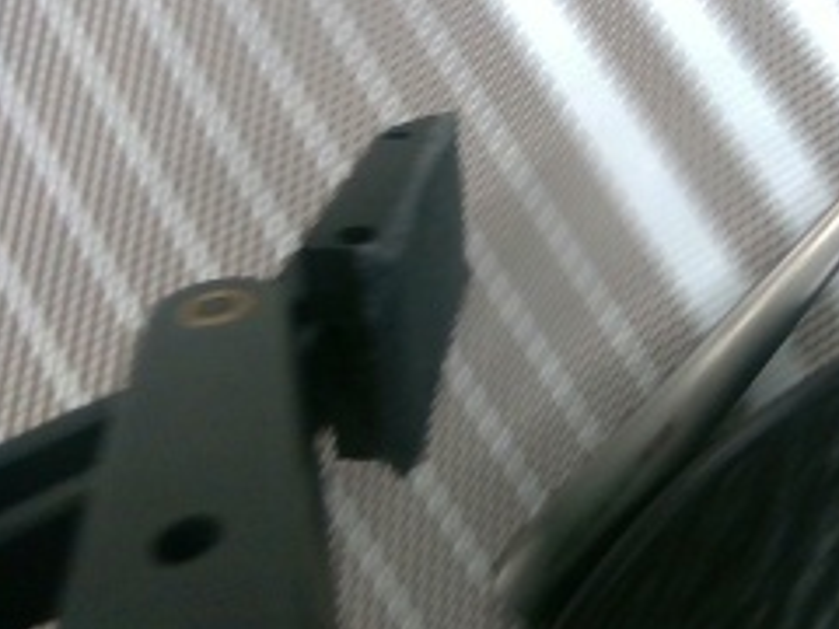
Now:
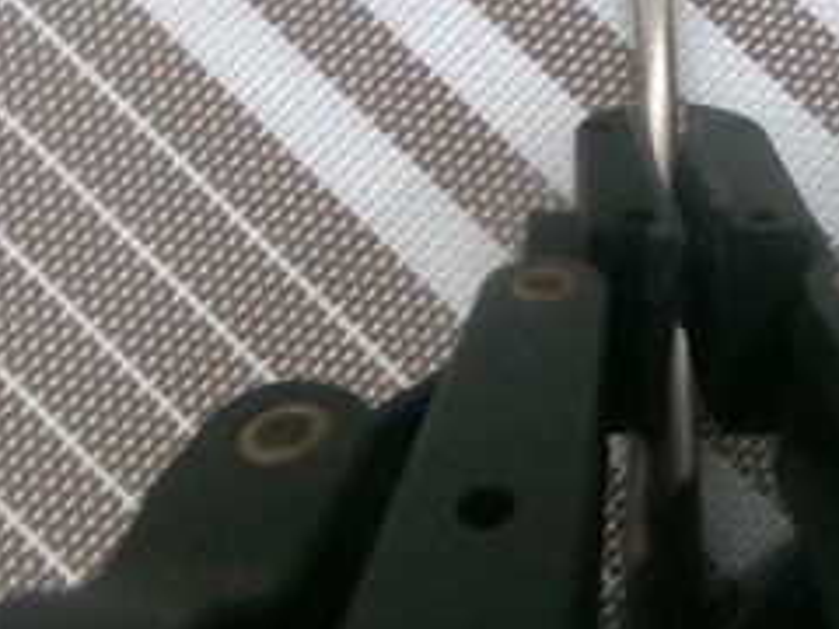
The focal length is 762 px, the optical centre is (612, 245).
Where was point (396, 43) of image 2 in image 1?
out of view
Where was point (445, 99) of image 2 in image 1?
out of view
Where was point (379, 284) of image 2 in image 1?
[529, 106]
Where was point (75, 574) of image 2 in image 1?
[208, 269]
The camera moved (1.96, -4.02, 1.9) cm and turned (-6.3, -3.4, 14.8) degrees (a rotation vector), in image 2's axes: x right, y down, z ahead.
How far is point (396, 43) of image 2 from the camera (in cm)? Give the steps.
Match in image 1: out of view, so can't triangulate
Depth ≈ 11.2 cm
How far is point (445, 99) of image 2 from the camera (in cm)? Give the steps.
Match in image 1: out of view, so can't triangulate
Depth ≈ 11.2 cm
